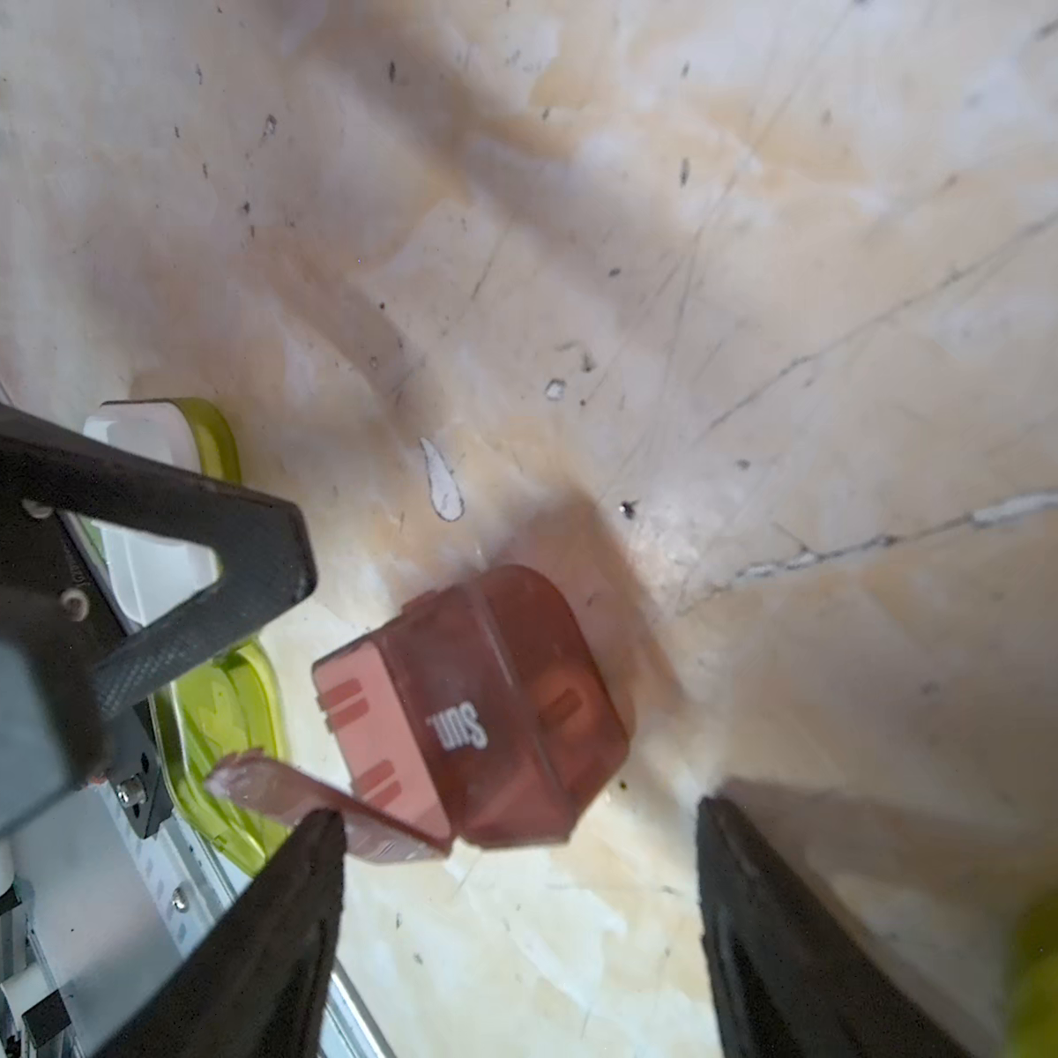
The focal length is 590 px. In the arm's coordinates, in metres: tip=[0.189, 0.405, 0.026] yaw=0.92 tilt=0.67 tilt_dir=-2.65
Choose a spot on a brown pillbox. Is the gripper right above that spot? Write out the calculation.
Brown pillbox: pixel (486, 716)
Going straight down, the gripper lands at: (517, 858)
Error right in the image ≈ -0.005 m
Error up in the image ≈ 0.023 m
Image right, in the arm's axes = (cos(yaw), sin(yaw)) = (cos(0.92), sin(0.92)) = (0.606, 0.796)
Image up, in the arm's axes = (-sin(yaw), cos(yaw)) = (-0.796, 0.606)
Move = error right · image right + error up · image up = -0.005 · (0.606, 0.796) + 0.023 · (-0.796, 0.606) = (-0.021, 0.010) m
Goal = tip + move = (0.189, 0.405) + (-0.021, 0.010) = (0.168, 0.415) m
Length of the move = √((-0.021)² + 0.010²) = 0.023 m
Lined up (within 0.02 m)? 0.023 ≥ 0.02, so no
